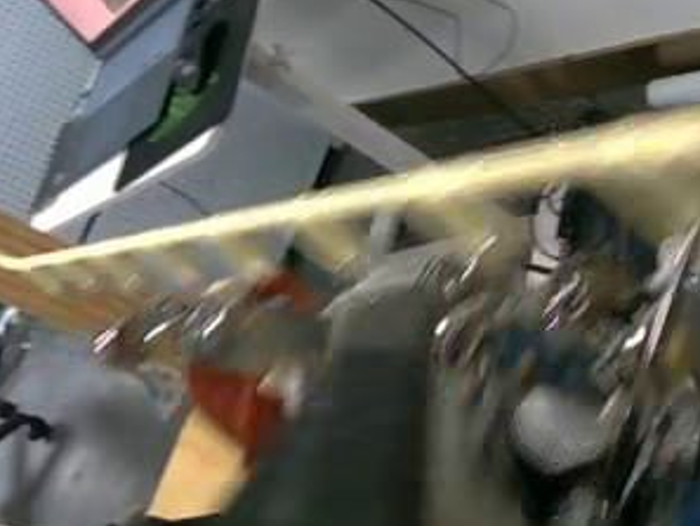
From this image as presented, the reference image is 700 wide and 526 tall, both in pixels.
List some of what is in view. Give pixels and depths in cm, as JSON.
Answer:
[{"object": "small metal clip", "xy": [590, 406], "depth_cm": 10.0}]

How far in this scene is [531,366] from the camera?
102 millimetres

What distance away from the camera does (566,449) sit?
3.92 inches

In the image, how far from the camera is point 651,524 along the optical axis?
0.316 feet

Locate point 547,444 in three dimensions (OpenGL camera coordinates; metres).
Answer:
(0.022, -0.020, -0.100)

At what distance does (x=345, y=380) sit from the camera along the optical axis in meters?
0.08

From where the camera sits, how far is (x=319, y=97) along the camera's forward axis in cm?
120.6

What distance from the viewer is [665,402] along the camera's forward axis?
0.317 feet

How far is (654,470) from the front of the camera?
0.10 metres

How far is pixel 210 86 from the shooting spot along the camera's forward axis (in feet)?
3.56
